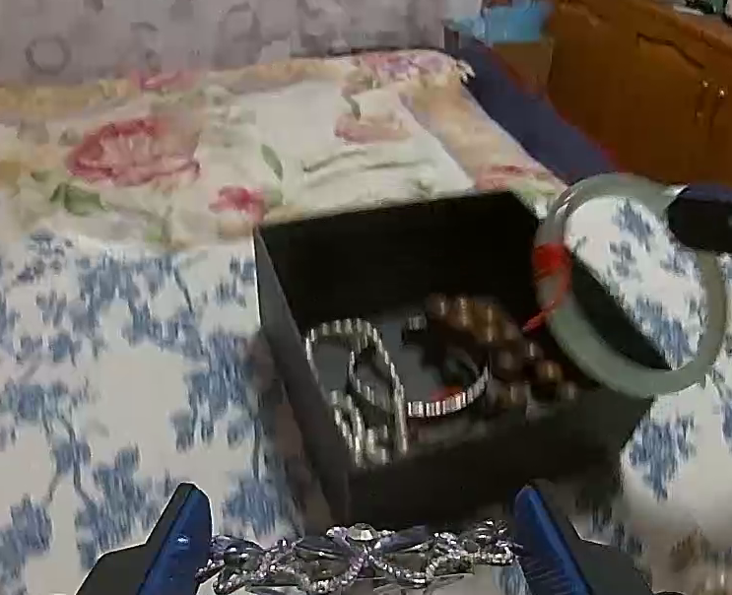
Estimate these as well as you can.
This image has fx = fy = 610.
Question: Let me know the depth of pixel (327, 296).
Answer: Approx. 282 millimetres.

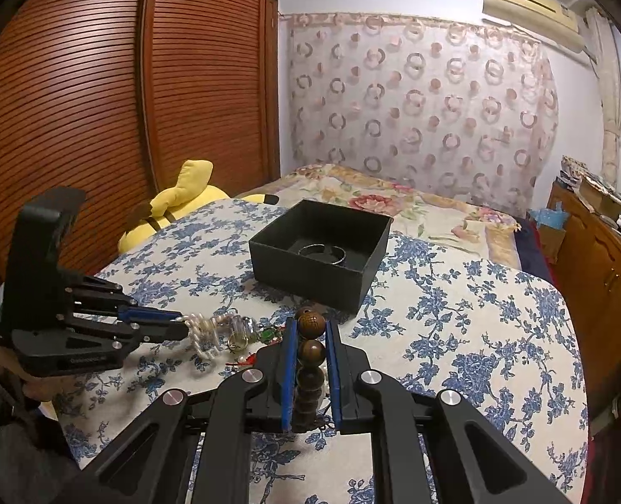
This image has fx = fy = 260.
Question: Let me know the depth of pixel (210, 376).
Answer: Approx. 197 millimetres.

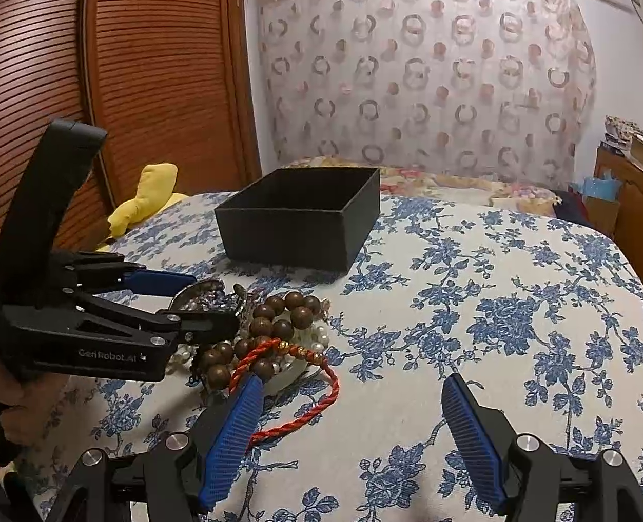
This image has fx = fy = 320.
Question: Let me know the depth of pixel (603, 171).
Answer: Approx. 1372 millimetres.

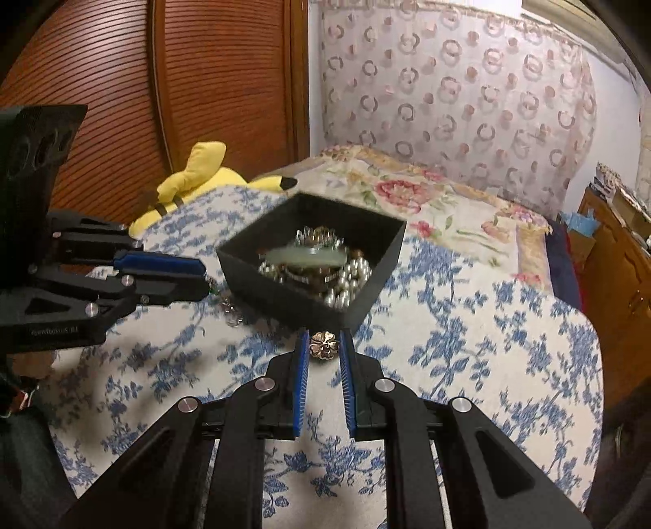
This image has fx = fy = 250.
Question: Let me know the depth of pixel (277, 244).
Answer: Approx. 277 millimetres.

